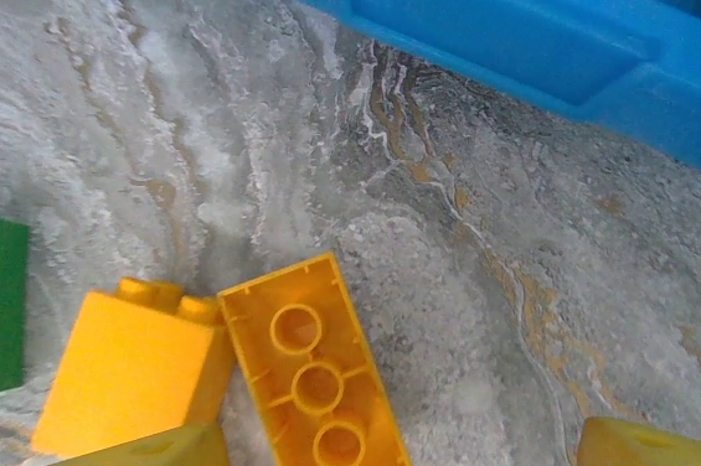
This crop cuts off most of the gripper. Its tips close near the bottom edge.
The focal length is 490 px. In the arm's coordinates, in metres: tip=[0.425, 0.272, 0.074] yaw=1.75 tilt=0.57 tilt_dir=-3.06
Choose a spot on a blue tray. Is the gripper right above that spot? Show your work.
Blue tray: at (685, 71)
Going straight down, the gripper lands at: (395, 411)
Gap right in the picture: about 0.059 m
Gap up in the picture: about 0.073 m
Picture right, in the arm's axes = (cos(yaw), sin(yaw)) = (cos(1.75), sin(1.75)) = (-0.178, 0.984)
Picture up, in the arm's axes = (-sin(yaw), cos(yaw)) = (-0.984, -0.178)
Move = gap right * picture right + gap up * picture up = 0.059 * (-0.178, 0.984) + 0.073 * (-0.984, -0.178) = (-0.082, 0.045) m
Target = tip + move = (0.425, 0.272) + (-0.082, 0.045) = (0.343, 0.317) m
Distance to move = sqrt((-0.082)^2 + 0.045^2) = 0.094 m
Lined up (within 0.02 m)? 0.094 >= 0.02, so no
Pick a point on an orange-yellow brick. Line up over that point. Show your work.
Orange-yellow brick: at (147, 362)
Going straight down, the gripper lands at: (395, 411)
Gap right in the picture: about -0.058 m
Gap up in the picture: about 0.016 m
Picture right, in the arm's axes = (cos(yaw), sin(yaw)) = (cos(1.75), sin(1.75)) = (-0.178, 0.984)
Picture up, in the arm's axes = (-sin(yaw), cos(yaw)) = (-0.984, -0.178)
Move = gap right * picture right + gap up * picture up = -0.058 * (-0.178, 0.984) + 0.016 * (-0.984, -0.178) = (-0.005, -0.060) m
Target = tip + move = (0.425, 0.272) + (-0.005, -0.060) = (0.420, 0.212) m
Distance to move = sqrt((-0.005)^2 + (-0.060)^2) = 0.060 m
Already lined up (within 0.02 m)? 0.060 >= 0.02, so no
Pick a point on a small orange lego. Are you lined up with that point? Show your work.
Small orange lego: at (304, 356)
Going straight down, the gripper lands at: (395, 411)
Gap right in the picture: about -0.025 m
Gap up in the picture: about 0.016 m
Picture right, in the arm's axes = (cos(yaw), sin(yaw)) = (cos(1.75), sin(1.75)) = (-0.178, 0.984)
Picture up, in the arm's axes = (-sin(yaw), cos(yaw)) = (-0.984, -0.178)
Move = gap right * picture right + gap up * picture up = -0.025 * (-0.178, 0.984) + 0.016 * (-0.984, -0.178) = (-0.011, -0.027) m
Target = tip + move = (0.425, 0.272) + (-0.011, -0.027) = (0.414, 0.245) m
Distance to move = sqrt((-0.011)^2 + (-0.027)^2) = 0.029 m
Lined up (within 0.02 m)? 0.029 >= 0.02, so no
